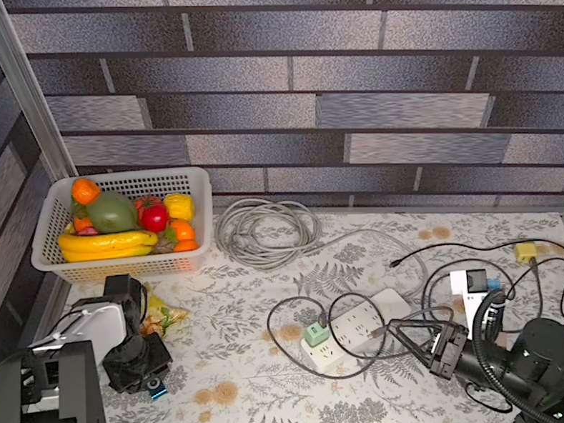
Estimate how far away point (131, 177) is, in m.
1.17
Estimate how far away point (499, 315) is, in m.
0.69
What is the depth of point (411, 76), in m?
1.02
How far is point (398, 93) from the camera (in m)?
1.05
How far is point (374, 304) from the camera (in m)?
1.02
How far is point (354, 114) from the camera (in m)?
1.09
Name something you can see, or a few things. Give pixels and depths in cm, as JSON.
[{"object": "orange plastic tangerine", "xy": [86, 191], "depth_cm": 110.7}, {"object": "green plastic mango", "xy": [111, 212], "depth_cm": 110.1}, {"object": "yellow plastic banana", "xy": [80, 246], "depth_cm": 107.4}]
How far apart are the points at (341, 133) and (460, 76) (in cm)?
26.5
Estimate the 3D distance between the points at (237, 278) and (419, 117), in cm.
51.4
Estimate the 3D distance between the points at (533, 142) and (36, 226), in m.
1.08
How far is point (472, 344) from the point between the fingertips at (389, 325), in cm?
11.3
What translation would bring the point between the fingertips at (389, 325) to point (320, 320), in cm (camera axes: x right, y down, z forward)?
-9.0, 1.9, 21.8
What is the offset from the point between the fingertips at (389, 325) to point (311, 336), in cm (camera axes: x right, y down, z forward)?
-10.7, 5.0, 22.6
